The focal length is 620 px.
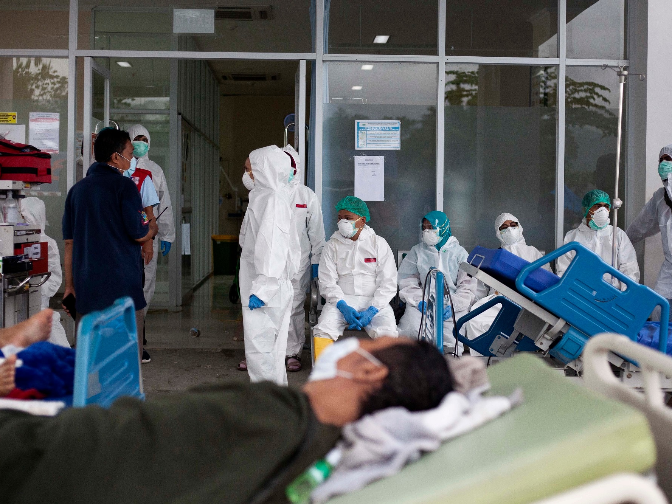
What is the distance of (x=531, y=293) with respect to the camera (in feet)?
9.87

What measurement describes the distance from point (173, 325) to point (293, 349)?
6.51 feet

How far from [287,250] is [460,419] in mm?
2557

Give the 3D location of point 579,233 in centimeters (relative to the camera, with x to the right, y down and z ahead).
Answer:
(193, -15, 491)

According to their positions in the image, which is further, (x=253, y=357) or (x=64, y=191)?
(x=64, y=191)

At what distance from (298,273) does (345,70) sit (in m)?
1.70

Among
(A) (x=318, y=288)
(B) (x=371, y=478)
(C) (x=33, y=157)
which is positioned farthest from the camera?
(A) (x=318, y=288)

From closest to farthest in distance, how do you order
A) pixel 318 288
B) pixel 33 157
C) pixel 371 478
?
pixel 371 478 → pixel 33 157 → pixel 318 288

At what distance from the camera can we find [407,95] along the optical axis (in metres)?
5.07

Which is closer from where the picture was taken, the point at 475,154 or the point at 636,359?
the point at 636,359

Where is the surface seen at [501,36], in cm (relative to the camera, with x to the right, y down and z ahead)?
(138, -180, 518)

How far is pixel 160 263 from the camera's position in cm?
726

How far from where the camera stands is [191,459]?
137 centimetres

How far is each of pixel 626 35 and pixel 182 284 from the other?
5607mm

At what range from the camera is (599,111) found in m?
5.12

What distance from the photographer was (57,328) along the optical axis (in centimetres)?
387

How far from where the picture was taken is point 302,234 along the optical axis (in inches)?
191

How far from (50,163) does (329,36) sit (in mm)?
2399

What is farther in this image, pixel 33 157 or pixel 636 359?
pixel 33 157

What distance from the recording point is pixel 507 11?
523 centimetres

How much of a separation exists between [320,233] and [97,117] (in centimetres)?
221

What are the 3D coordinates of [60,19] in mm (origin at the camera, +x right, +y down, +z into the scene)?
(-2349, -1982, 5289)

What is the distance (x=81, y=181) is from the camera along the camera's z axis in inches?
135
